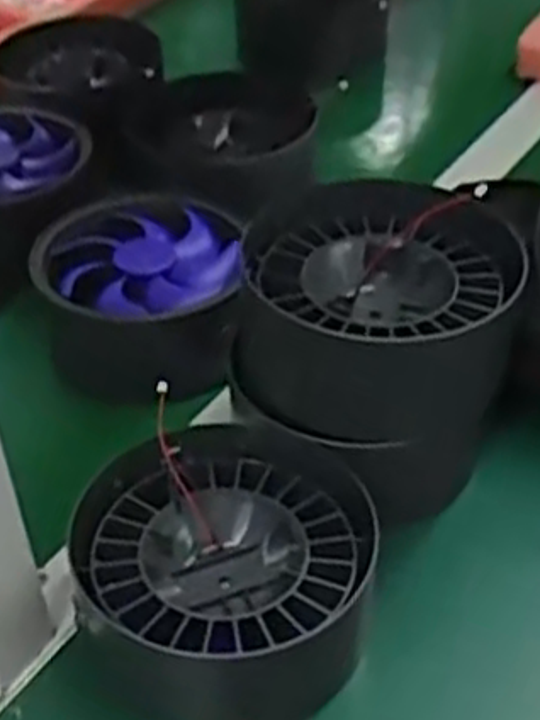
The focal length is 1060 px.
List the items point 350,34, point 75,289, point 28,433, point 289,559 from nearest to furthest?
point 289,559, point 75,289, point 28,433, point 350,34

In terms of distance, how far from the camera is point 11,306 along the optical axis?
27.18 inches

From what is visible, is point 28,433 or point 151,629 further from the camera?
point 28,433

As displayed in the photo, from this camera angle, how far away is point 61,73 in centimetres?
95.3

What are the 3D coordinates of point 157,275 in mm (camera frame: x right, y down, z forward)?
(-70, -51, 665)

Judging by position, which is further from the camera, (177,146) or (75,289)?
(177,146)

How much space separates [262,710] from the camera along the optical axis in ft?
1.583

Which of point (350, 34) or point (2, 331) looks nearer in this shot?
point (2, 331)

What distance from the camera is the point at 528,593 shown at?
0.535 m

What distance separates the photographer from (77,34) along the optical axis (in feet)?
3.071

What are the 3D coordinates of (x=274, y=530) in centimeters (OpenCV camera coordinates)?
(0.2, 8.3, 51.2)

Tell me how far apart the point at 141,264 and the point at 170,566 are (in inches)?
9.42

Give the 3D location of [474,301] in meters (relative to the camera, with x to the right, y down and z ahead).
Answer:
(0.101, -0.028, 0.535)

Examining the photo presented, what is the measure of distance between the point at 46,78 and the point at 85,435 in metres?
0.366

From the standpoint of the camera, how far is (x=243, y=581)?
0.507 m

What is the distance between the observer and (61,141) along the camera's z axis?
80.7 cm

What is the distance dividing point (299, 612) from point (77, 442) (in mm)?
298

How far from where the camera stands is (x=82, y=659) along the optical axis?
1.611 feet

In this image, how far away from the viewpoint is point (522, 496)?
58.0 cm

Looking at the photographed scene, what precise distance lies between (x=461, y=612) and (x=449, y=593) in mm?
14

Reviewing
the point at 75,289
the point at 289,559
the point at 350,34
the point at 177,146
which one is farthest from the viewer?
the point at 350,34

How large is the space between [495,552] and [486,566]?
13 mm

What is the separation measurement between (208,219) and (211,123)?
0.565 ft
